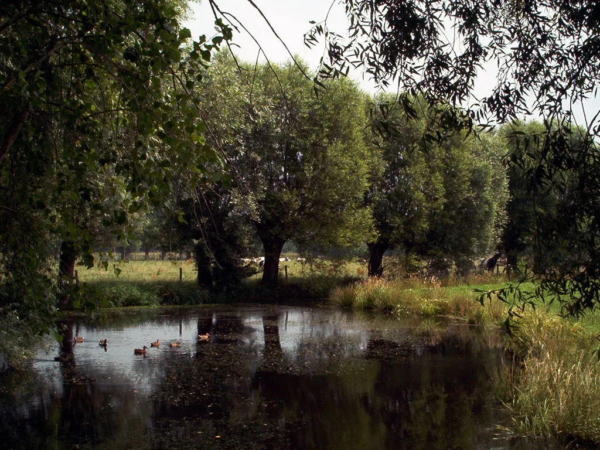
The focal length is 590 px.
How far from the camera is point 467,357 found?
446 inches

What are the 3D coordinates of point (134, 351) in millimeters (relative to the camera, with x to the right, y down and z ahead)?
(-3303, 2520, 11805)

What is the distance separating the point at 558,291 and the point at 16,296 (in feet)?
12.9

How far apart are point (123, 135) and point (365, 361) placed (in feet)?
23.8

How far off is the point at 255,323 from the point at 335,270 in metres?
6.75

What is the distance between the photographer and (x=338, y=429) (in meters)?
7.25

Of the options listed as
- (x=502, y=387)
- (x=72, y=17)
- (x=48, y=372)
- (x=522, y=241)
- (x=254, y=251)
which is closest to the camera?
(x=72, y=17)

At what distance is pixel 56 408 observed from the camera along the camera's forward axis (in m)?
8.13

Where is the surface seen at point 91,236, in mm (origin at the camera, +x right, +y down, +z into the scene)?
(-1317, 72, 3730)

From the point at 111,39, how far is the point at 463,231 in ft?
78.5

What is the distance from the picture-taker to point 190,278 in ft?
79.2

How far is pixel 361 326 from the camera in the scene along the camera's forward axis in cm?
1551

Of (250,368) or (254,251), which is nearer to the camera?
(250,368)

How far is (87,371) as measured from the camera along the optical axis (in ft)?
33.7

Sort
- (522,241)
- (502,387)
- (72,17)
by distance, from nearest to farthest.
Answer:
1. (72,17)
2. (502,387)
3. (522,241)

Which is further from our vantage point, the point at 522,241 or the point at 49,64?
the point at 522,241

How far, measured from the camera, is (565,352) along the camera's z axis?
8.49 meters

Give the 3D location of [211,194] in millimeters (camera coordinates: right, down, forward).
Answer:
(-2402, -838, 16109)

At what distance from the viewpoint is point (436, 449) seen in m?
6.51

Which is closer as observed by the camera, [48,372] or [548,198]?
[48,372]

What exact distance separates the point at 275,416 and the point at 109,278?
17102 mm

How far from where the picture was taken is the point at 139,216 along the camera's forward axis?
1462cm

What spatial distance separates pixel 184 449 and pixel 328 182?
14.8 m
